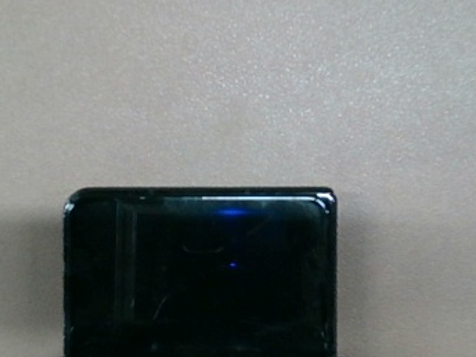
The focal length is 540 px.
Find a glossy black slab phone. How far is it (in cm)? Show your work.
Location: (201, 288)
Edge pixels: (65, 345), (334, 345)
Span in pixels = 334 - 65 = 269 px
Physical span ≈ 6.7 cm
Distance = focal length · physical span / span in pixels = 540 · 6.7 / 269 = 13.4 cm
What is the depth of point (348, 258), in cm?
14.6
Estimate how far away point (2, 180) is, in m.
0.147
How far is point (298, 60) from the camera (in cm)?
14.5
